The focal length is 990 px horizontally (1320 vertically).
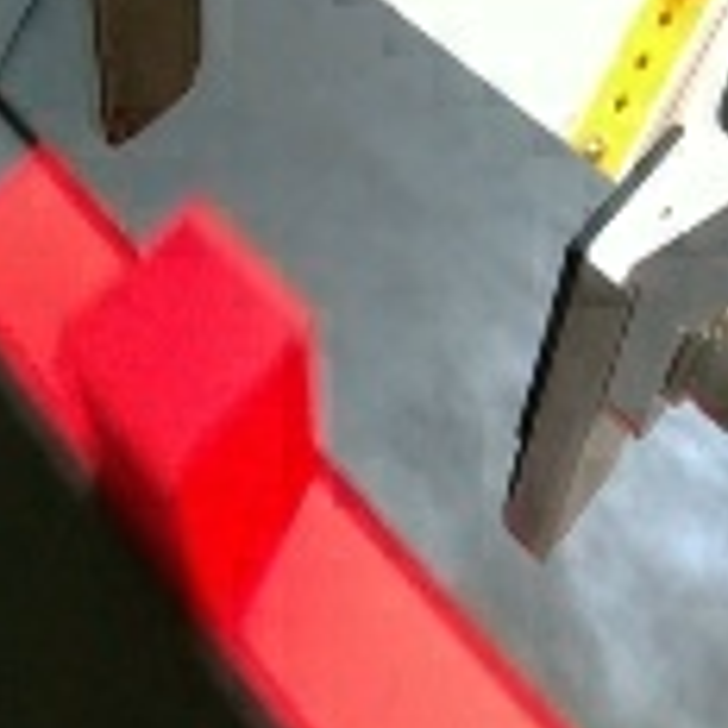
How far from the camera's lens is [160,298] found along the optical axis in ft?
0.531

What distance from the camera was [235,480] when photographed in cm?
16.0

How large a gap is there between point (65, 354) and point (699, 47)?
0.505m

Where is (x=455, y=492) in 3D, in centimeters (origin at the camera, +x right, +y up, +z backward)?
(3.7, -4.1, -41.7)

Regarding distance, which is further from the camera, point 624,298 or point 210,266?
point 210,266

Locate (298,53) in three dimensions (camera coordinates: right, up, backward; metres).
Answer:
(-0.037, 0.127, -0.549)

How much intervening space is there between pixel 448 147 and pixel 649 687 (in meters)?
0.232

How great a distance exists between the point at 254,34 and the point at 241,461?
42.5 cm

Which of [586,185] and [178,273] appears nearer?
[178,273]

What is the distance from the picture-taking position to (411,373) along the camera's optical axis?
0.447 meters

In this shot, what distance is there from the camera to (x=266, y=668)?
0.551 ft

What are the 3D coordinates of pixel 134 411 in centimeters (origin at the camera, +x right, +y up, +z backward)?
(-3.6, -0.6, -15.2)

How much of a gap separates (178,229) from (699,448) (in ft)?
1.050

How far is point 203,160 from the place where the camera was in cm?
50.9

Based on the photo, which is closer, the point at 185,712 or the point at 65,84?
the point at 185,712

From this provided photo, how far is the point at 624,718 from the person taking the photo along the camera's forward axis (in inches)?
14.66

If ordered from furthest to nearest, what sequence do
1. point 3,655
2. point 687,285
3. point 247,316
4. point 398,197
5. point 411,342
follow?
point 398,197 > point 411,342 > point 3,655 > point 247,316 > point 687,285

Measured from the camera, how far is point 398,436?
1.411 feet

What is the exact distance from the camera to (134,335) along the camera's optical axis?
158mm

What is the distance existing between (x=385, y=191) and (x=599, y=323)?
0.397 meters

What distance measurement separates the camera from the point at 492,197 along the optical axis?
500 mm

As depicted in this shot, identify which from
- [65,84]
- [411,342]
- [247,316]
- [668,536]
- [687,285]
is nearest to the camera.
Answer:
[687,285]

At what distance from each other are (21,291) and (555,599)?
0.833ft
